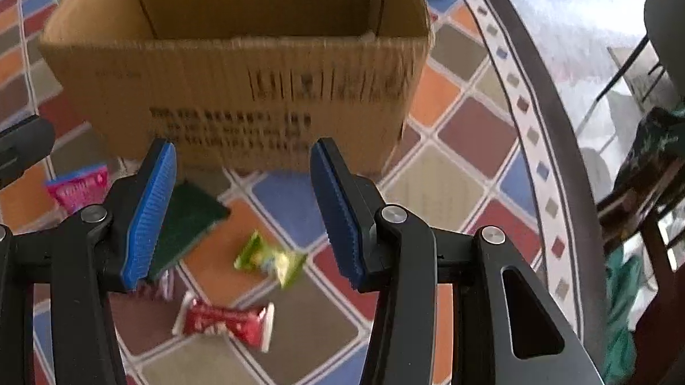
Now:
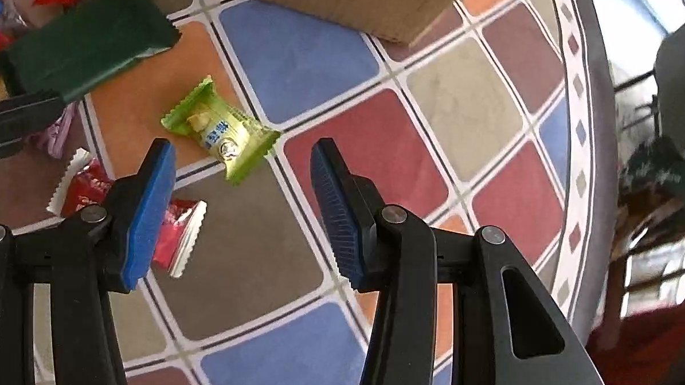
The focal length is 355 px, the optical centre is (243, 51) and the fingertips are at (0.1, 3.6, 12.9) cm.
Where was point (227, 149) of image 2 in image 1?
[278, 271]
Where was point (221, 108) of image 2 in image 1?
[268, 248]
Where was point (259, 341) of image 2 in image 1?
[326, 380]
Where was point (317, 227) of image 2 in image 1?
[346, 302]
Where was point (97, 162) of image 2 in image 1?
[198, 296]
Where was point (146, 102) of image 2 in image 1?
[219, 255]
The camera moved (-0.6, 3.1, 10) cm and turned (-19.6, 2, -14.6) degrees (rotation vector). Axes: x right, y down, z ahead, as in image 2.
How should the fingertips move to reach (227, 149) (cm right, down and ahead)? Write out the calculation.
Match in image 1: (278, 271)
Lens distortion: too large to triangulate
Depth by eye ≈ 14.0 cm
Right of the camera = (x - centre x) * depth / focal length = (227 - 243) * 14.0 / 355 = -0.6 cm
Down from the camera = (y - centre y) * depth / focal length = (149 - 51) * 14.0 / 355 = 3.9 cm
From the fingertips = (right, down, depth) - fingertips = (-0.6, 3.9, 14.0) - (0.1, 3.6, 12.9) = (-0.7, 0.3, 1.1) cm
Between the fingers? maybe
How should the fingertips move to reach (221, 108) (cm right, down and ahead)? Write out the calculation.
Match in image 1: (268, 248)
Lens distortion: too large to triangulate
Depth by eye ≈ 14.8 cm
Right of the camera = (x - centre x) * depth / focal length = (221 - 243) * 14.8 / 355 = -0.9 cm
Down from the camera = (y - centre y) * depth / focal length = (108 - 51) * 14.8 / 355 = 2.4 cm
From the fingertips = (right, down, depth) - fingertips = (-0.9, 2.4, 14.8) - (0.1, 3.6, 12.9) = (-1.0, -1.2, 1.9) cm
Between the fingers? no
